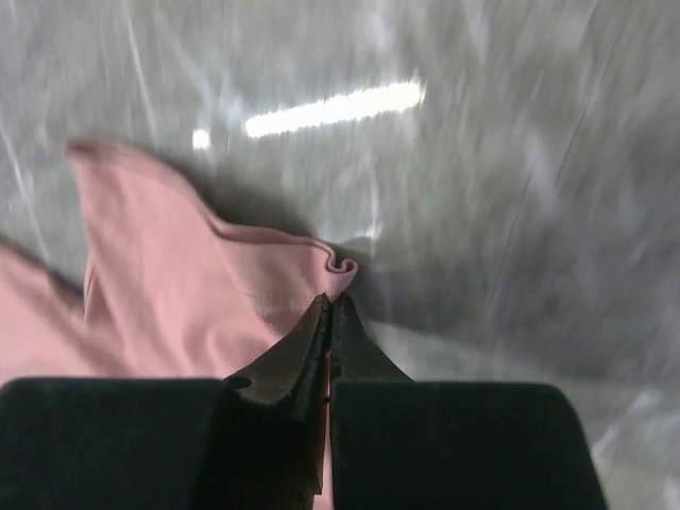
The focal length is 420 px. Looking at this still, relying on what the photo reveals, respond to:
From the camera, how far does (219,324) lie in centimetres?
18.6

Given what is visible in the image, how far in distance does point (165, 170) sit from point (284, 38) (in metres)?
0.074

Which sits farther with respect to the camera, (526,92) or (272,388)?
(526,92)

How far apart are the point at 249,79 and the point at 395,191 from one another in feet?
0.195

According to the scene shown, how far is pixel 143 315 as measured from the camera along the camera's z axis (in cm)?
21.1

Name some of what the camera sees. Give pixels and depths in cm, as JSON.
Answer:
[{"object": "pink fabric", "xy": [191, 287], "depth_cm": 18.5}]

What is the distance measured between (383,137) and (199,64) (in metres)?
0.070

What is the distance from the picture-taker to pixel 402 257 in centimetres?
13.4

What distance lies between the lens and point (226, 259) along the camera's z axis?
0.163m

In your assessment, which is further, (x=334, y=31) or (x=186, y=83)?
(x=186, y=83)

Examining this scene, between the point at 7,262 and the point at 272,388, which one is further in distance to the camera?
the point at 7,262

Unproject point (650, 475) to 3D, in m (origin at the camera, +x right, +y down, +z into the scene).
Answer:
(0.091, 0.067, 0.125)

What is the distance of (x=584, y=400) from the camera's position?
12.5 centimetres

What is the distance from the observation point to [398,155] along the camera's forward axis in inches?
4.74

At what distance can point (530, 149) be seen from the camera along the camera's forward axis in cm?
10.4

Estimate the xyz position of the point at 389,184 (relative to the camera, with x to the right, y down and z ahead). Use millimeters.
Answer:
(12, -21, 125)

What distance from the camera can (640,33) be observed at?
0.086 m

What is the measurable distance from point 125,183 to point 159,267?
1.57 inches
